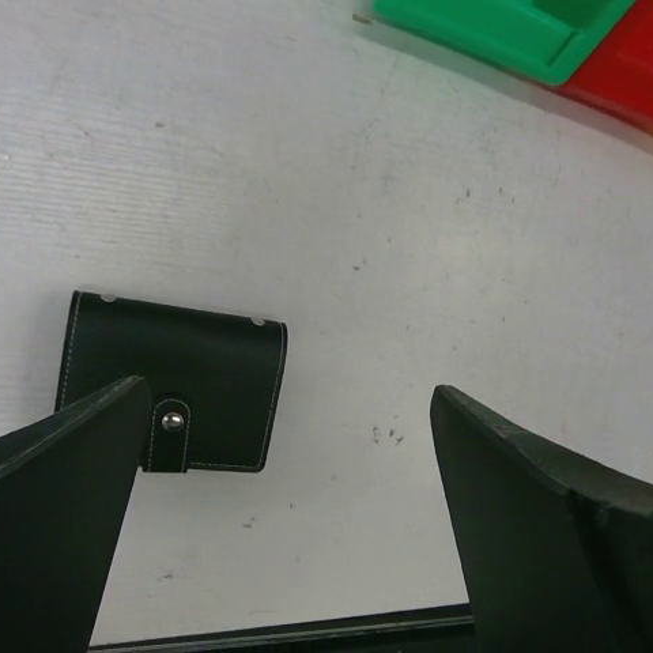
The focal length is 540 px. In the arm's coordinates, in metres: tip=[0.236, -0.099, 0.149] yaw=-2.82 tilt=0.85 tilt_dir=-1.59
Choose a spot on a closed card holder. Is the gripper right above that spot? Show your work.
Closed card holder: pixel (176, 384)
Going straight down, the gripper lands at: (212, 346)
Gap right in the image ≈ -0.017 m
Gap up in the image ≈ -0.017 m
Image right, in the arm's axes = (cos(yaw), sin(yaw)) = (cos(-2.82), sin(-2.82)) = (-0.949, -0.316)
Image up, in the arm's axes = (-sin(yaw), cos(yaw)) = (0.316, -0.949)
Move = gap right · image right + gap up · image up = -0.017 · (-0.949, -0.316) + (-0.017) · (0.316, -0.949) = (0.011, 0.022) m
Target = tip + move = (0.236, -0.099) + (0.011, 0.022) = (0.247, -0.077) m
Length of the move = √(0.011² + 0.022²) = 0.025 m
Lined up (within 0.02 m)? 0.025 ≥ 0.02, so no
